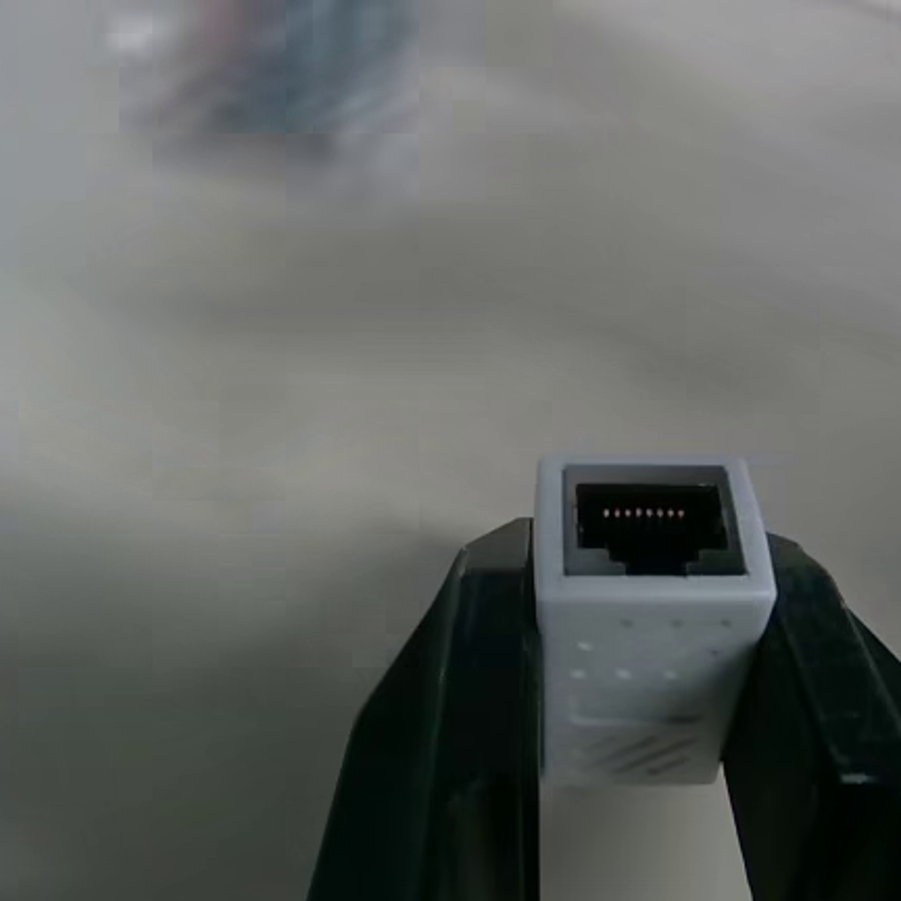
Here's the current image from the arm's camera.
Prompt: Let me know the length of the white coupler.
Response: It's about 3.4 centimeters long.

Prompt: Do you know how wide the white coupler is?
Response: Something like 2.0 centimeters.

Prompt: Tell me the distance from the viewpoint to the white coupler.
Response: 6.9 centimeters.

